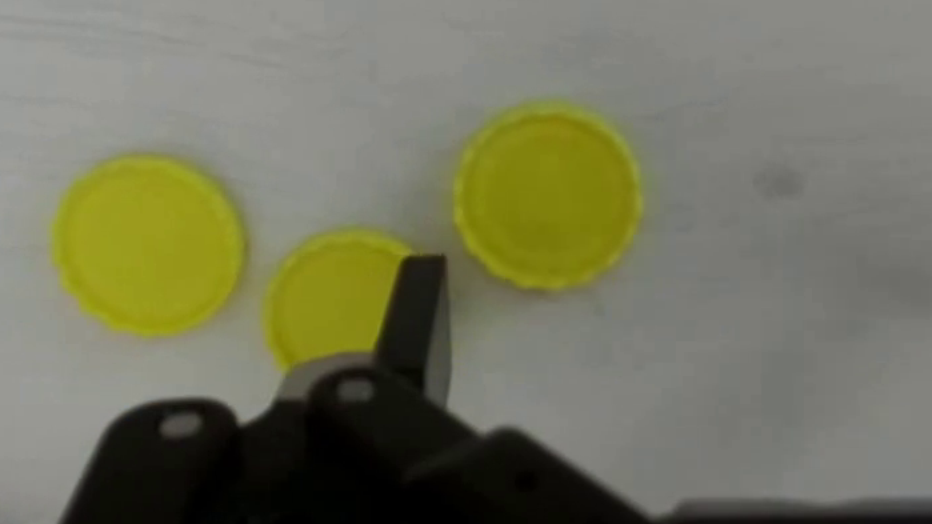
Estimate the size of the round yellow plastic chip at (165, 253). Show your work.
Physical size: about 3.2 cm
Edge pixels: (63, 202), (232, 287)
Size in the image = sqrt((232 - 63)^2 + (287 - 202)^2) = 189 px
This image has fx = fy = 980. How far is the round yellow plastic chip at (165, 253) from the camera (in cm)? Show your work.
Depth = focal length * physical size / size in the image = 980 * 3.2 / 189 = 16.6 cm
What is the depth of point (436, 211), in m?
0.17
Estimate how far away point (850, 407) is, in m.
0.18
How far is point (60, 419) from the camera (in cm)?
17.9
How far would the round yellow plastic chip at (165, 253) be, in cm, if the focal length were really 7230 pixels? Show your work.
Depth = focal length * physical size / size in the image = 7230 * 3.2 / 189 = 122.4 cm
